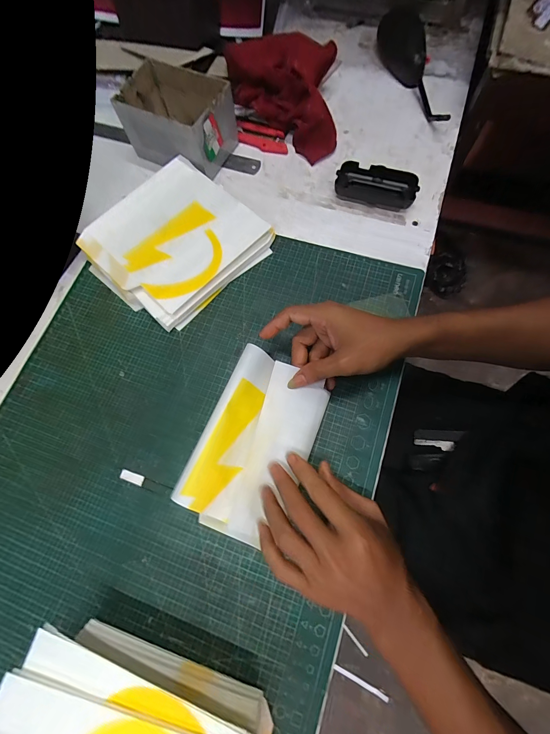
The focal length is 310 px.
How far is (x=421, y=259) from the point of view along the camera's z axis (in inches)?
16.65

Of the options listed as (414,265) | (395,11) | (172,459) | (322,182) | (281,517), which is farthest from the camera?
(395,11)

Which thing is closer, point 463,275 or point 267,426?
point 267,426

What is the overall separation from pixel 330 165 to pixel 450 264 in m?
0.89

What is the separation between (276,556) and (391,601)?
0.329ft

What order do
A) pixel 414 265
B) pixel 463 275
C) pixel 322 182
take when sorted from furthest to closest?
pixel 463 275 → pixel 322 182 → pixel 414 265

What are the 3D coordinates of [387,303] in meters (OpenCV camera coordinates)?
(0.146, -0.083, 0.402)

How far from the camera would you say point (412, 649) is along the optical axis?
9.77 inches

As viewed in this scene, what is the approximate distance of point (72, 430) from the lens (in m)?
0.37

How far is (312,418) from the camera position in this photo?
0.34 metres

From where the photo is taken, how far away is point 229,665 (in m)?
0.30

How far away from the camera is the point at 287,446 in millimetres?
319

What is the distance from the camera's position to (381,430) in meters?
0.35

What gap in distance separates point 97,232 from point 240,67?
1.210 feet

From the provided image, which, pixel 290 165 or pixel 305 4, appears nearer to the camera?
pixel 290 165

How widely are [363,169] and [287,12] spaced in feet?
1.32

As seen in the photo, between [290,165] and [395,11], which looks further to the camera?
[395,11]

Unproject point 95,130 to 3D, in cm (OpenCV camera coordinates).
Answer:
(-31.8, -41.8, 54.9)

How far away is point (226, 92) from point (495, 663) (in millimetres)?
810

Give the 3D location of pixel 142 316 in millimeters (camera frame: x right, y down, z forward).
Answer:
(-178, -67, 417)

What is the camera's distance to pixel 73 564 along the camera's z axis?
329mm

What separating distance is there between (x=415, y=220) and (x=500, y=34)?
26.4 centimetres

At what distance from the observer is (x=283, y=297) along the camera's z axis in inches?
16.24
